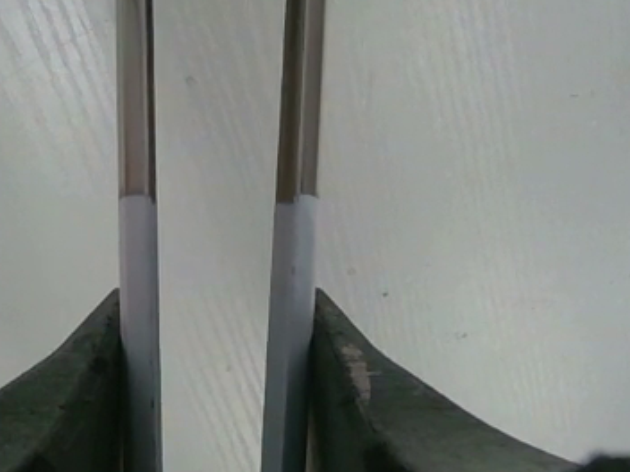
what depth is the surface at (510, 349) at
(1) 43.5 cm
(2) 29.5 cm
(2)
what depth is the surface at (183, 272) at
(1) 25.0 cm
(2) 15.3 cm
(1)
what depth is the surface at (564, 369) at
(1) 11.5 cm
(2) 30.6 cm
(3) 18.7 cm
(2)
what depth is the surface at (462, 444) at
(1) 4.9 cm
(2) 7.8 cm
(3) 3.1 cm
(2)
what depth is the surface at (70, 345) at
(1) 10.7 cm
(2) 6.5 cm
(1)
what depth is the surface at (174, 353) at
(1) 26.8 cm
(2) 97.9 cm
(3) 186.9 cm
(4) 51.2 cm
(1)
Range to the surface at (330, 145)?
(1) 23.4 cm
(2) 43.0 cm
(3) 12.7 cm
(1)
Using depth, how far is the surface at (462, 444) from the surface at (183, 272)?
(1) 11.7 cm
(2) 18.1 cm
(2)
